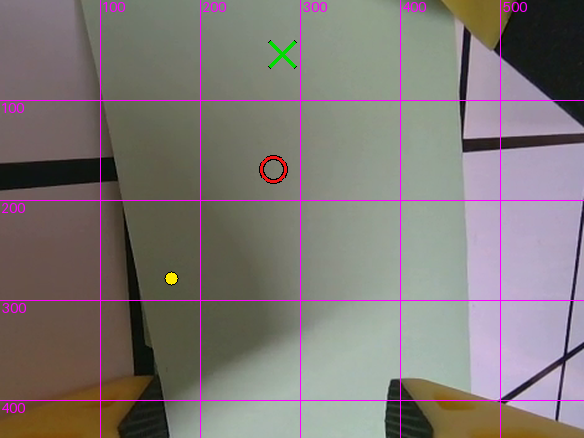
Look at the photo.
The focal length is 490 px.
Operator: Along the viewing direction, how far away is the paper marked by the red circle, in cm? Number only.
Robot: 10.3
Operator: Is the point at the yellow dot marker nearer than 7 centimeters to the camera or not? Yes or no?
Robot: no
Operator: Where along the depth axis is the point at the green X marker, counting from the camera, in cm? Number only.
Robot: 10.0
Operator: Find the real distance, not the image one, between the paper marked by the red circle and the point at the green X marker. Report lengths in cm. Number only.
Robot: 2.3
